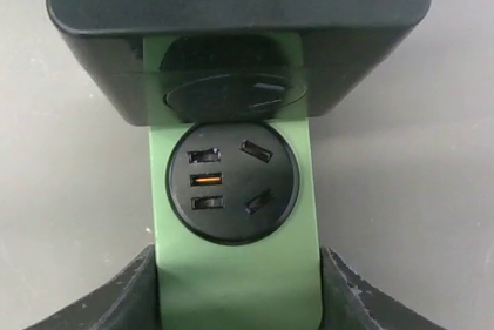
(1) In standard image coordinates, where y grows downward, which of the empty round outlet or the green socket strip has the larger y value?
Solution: The green socket strip.
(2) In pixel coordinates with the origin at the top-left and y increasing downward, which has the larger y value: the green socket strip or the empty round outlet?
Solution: The green socket strip.
